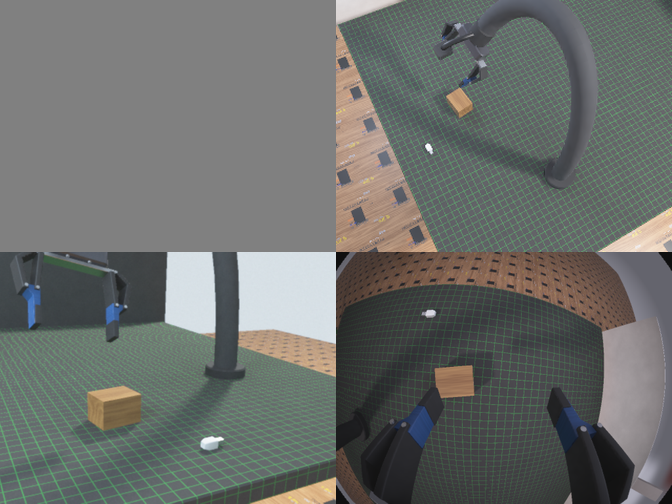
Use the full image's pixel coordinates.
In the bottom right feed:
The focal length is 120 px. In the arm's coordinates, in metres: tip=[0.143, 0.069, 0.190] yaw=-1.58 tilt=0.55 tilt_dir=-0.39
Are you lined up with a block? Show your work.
Block: at (455, 381)
Spot straight below the gripper: (483, 387)
Error right in the image: about -0.050 m
Error up in the image: about 0.014 m
Image right, in the arm's axes = (cos(yaw), sin(yaw)) = (cos(-1.58), sin(-1.58)) = (-0.009, -1.000)
Image up, in the arm's axes = (-sin(yaw), cos(yaw)) = (1.000, -0.009)
Move = error right * image right + error up * image up = -0.050 * (-0.009, -1.000) + 0.014 * (1.000, -0.009) = (0.014, 0.050) m
Goal = tip + move = (0.143, 0.069) + (0.014, 0.050) = (0.157, 0.119) m
Distance to move = sqrt(0.014^2 + 0.050^2) = 0.052 m
Lined up (within 0.02 m)? 0.052 >= 0.02, so no
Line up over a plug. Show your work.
Plug: at (429, 313)
Spot straight below the gripper: (483, 387)
Error right in the image: about -0.122 m
Error up in the image: about 0.156 m
Image right, in the arm's axes = (cos(yaw), sin(yaw)) = (cos(-1.58), sin(-1.58)) = (-0.009, -1.000)
Image up, in the arm's axes = (-sin(yaw), cos(yaw)) = (1.000, -0.009)
Move = error right * image right + error up * image up = -0.122 * (-0.009, -1.000) + 0.156 * (1.000, -0.009) = (0.157, 0.121) m
Goal = tip + move = (0.143, 0.069) + (0.157, 0.121) = (0.300, 0.190) m
Distance to move = sqrt(0.157^2 + 0.121^2) = 0.198 m
Lined up before the move (within 0.02 m)? 0.198 >= 0.02, so no
